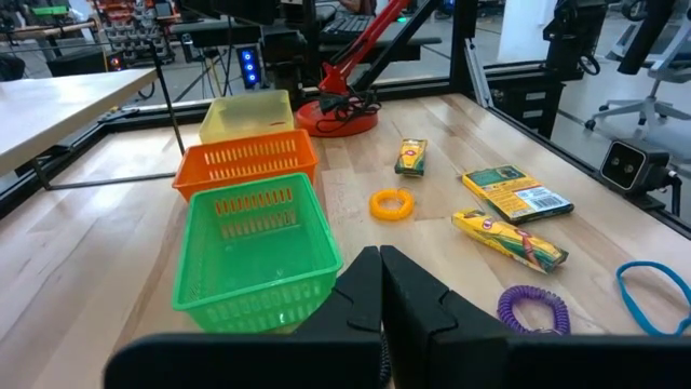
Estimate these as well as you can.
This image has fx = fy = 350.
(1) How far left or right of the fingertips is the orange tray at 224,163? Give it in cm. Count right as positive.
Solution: -17.2
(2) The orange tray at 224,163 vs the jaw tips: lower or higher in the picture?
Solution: higher
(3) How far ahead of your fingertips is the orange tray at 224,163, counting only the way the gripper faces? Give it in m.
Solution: 0.342
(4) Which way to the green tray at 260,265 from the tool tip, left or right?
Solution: left
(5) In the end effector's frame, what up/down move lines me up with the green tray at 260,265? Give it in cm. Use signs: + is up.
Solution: -11.5
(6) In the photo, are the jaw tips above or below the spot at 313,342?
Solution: above
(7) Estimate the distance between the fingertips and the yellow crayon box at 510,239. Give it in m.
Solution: 0.229
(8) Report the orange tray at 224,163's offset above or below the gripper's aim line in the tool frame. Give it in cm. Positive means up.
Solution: -5.7
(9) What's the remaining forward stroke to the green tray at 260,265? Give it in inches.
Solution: 7.4
